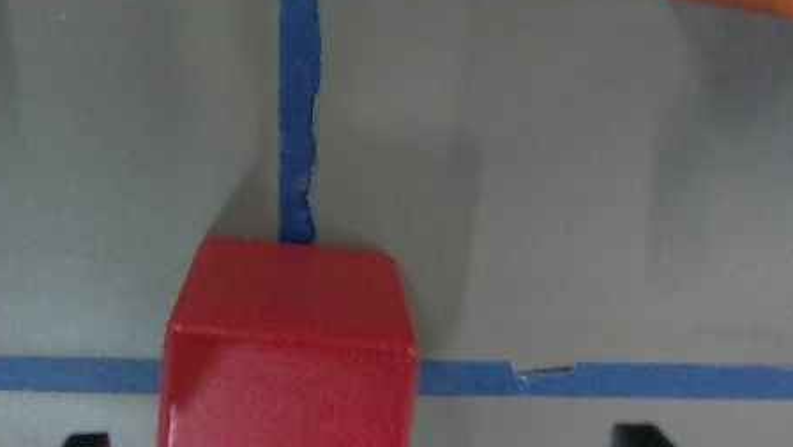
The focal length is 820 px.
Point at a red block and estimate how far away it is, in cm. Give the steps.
Location: (288, 370)
Endpoints: (163, 386), (412, 409)
Size in pixels = sqrt((412 - 163)**2 + (409 - 386)**2) = 250 px
Real size ~ 4.8 cm
Depth = focal length * real size / size in pixels = 820 * 4.8 / 250 = 15.7 cm
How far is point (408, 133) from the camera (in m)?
0.194
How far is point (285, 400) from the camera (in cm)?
15.6
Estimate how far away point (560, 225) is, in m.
0.199
